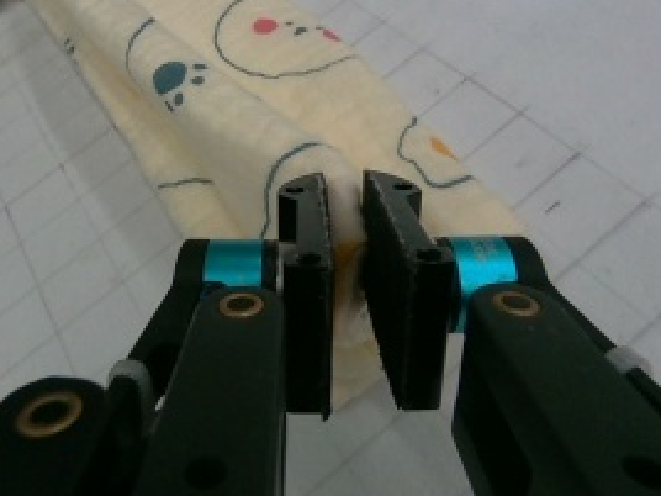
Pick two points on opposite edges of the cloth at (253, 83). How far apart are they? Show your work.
Physical span ≈ 7.2 cm
Opposite edges: (151, 182), (317, 23)
Span in the image = sqrt((317 - 151)^2 + (182 - 23)^2) = 230 px
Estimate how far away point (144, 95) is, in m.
0.172
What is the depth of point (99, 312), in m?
0.155
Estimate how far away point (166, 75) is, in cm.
16.1
